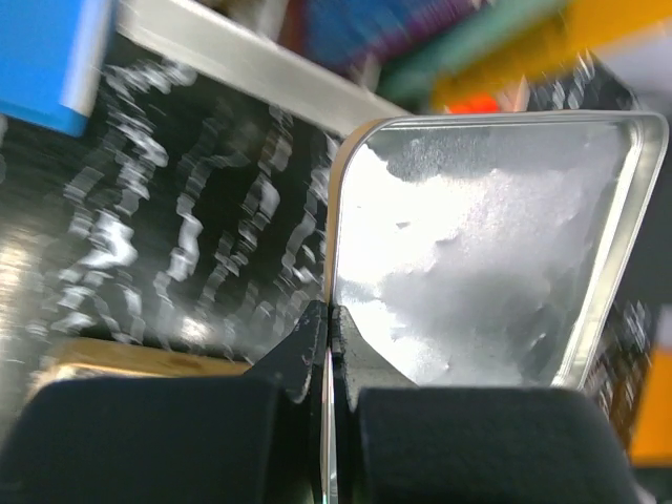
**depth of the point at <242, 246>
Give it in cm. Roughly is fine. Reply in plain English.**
The distance from the camera to the point at <242, 246> is 36cm.

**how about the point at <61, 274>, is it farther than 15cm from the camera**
yep

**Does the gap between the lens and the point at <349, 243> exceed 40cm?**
nope

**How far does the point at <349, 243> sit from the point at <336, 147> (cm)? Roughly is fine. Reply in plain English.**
From the point at <336, 147> to the point at <349, 243> it is 26cm.

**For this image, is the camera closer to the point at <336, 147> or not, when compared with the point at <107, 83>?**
nope

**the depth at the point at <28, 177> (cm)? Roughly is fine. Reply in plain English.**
The z-distance from the camera to the point at <28, 177> is 28cm.

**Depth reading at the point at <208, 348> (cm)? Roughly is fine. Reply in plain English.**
Looking through the camera, the point at <208, 348> is about 35cm away.

